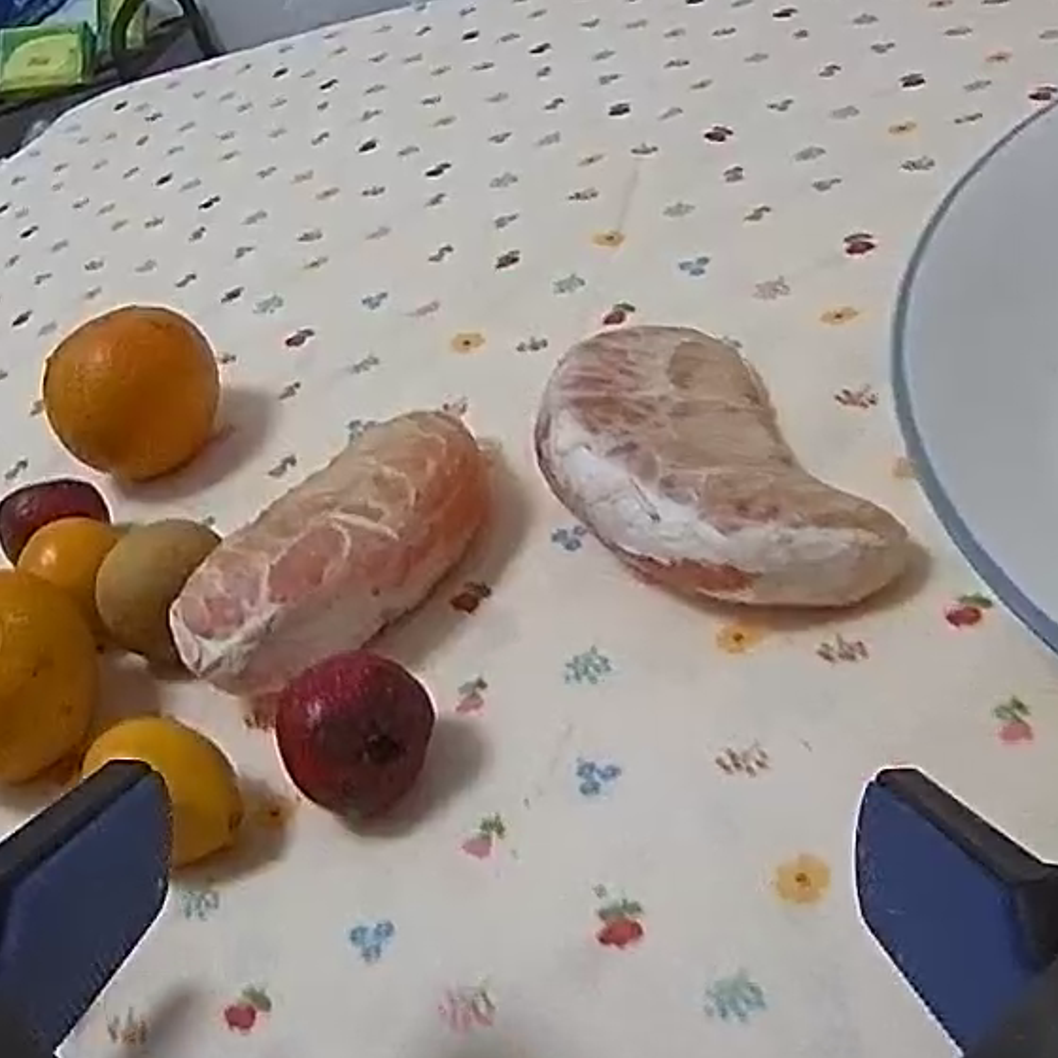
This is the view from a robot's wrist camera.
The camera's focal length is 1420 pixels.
1. After a pan to centre the small red fruit at [358, 722] that goes twice as far as needed, on which side of centre does the small red fruit at [358, 722] end up, left or right?
Right
2. Which vertical rule-of-thirds line is the small red fruit at [358, 722] nearer to: left or right?
Left
